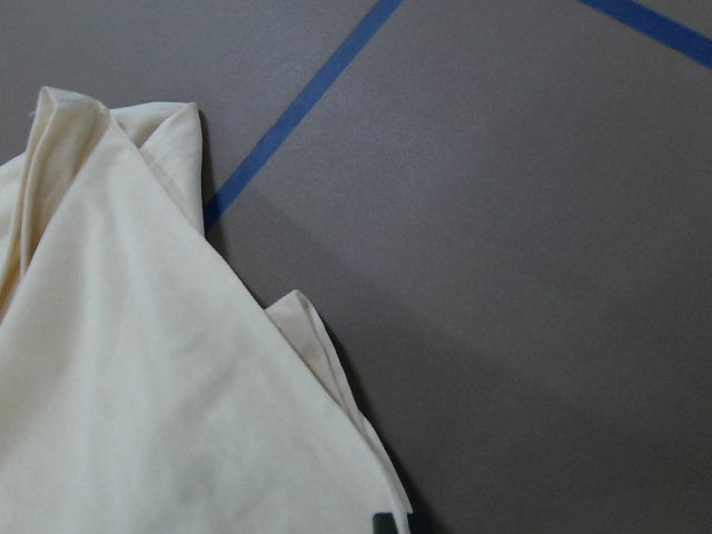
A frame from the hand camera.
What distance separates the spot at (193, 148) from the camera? 24.6 cm
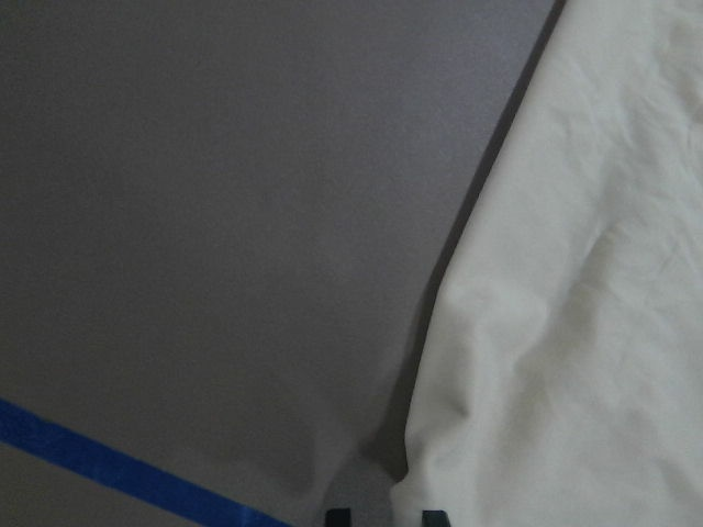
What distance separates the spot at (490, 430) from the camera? 18.0 cm
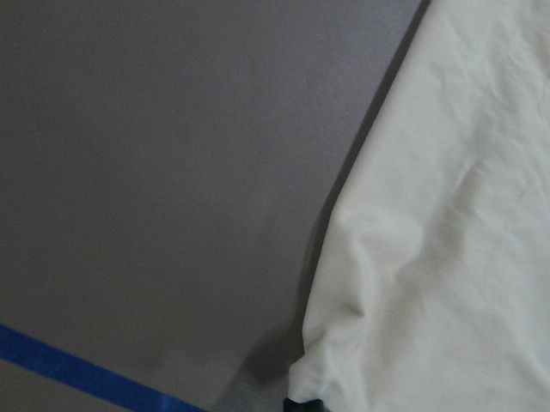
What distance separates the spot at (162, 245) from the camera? 14.7 cm
